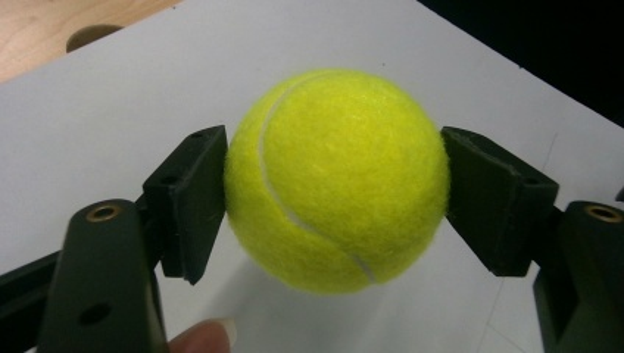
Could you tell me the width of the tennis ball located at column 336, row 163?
2.7 inches
